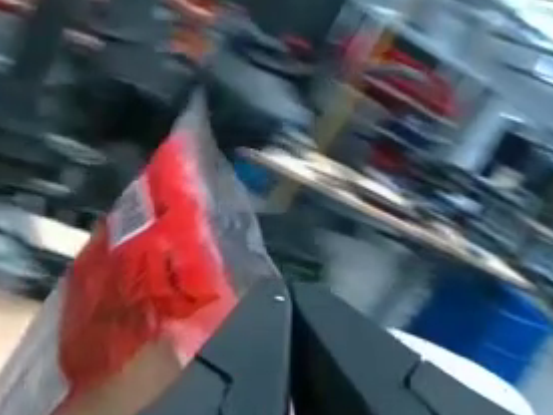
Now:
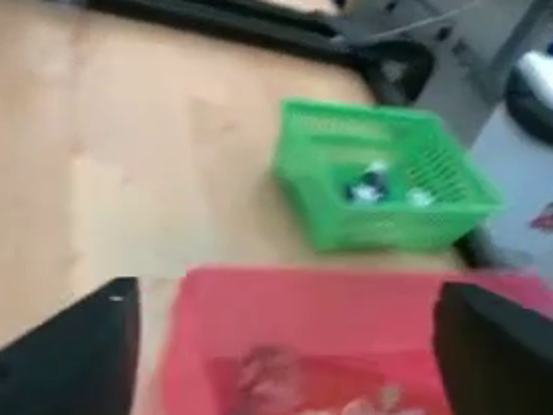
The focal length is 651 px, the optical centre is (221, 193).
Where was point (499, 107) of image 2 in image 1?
hidden
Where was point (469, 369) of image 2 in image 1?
on the gripper
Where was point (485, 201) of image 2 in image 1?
out of view
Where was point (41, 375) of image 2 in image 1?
on the gripper
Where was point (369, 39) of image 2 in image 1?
hidden
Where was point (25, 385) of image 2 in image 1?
on the gripper
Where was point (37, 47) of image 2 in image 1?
out of view
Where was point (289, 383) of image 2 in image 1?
out of view
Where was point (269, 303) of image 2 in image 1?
out of view
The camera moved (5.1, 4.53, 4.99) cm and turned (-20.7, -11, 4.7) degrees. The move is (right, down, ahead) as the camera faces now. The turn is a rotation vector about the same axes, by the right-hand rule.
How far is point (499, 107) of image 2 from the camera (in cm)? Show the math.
Match in image 1: hidden, so can't triangulate
Depth ~ 171.1 cm
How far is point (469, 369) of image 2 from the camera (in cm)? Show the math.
Match in image 1: it moves with the camera, so can't triangulate
Depth ~ 9.2 cm
